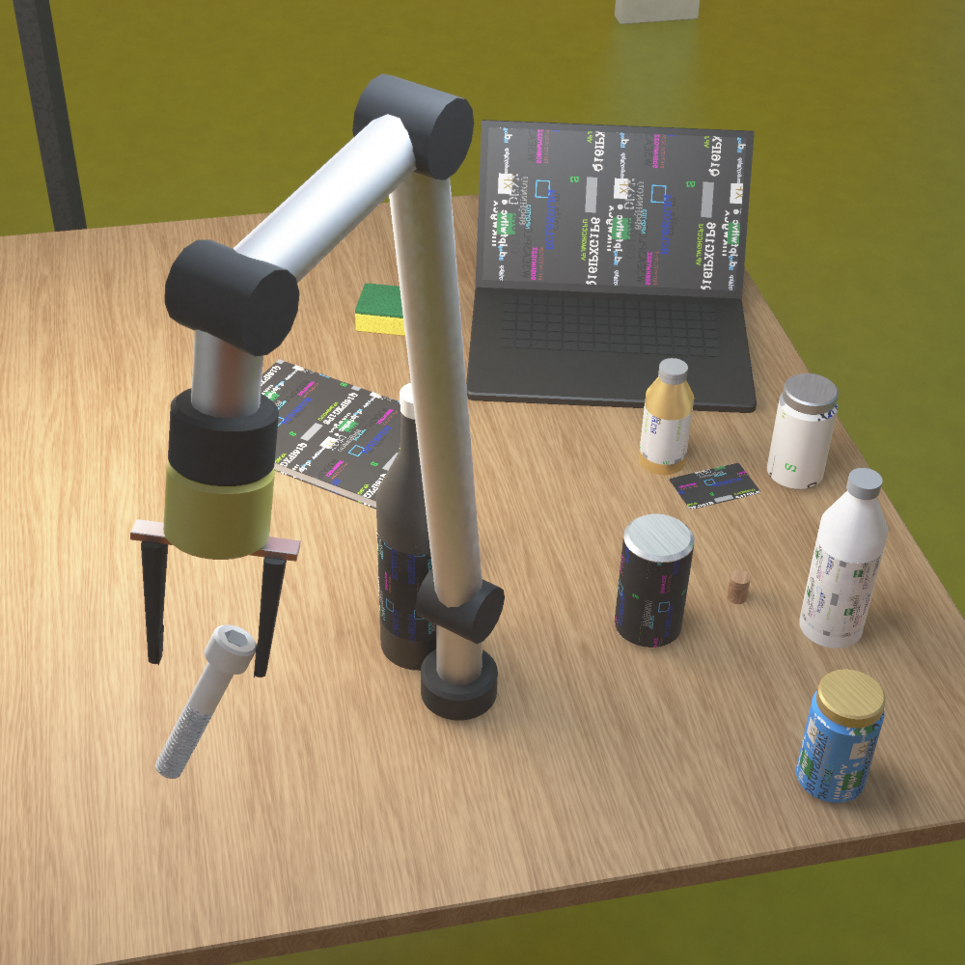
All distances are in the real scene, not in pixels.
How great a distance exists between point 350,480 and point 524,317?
36.8cm

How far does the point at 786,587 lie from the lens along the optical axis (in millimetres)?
1565

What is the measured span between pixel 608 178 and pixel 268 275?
1092 millimetres

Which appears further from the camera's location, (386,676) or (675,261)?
(675,261)

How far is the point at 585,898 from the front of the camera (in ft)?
4.270

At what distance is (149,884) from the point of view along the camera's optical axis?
1279mm

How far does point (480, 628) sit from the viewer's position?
1.351 metres

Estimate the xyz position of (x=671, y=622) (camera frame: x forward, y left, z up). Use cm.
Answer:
(147.5, -18.0, -13.4)

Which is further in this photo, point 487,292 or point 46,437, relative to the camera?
point 487,292

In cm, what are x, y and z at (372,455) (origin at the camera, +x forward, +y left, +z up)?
(169.1, 12.0, 2.9)

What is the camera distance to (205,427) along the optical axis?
92.7 centimetres

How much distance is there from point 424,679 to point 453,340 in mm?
408

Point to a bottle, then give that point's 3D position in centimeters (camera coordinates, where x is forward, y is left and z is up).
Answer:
[667,420], at (164.6, -19.7, 6.6)

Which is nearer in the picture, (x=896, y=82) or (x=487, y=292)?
(x=487, y=292)

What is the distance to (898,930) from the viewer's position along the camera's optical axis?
2.253 meters

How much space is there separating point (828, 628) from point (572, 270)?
2.134ft

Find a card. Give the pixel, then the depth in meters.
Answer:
(714,485), 1.682 meters

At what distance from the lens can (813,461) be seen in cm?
165.1

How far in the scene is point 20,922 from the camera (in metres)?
1.249
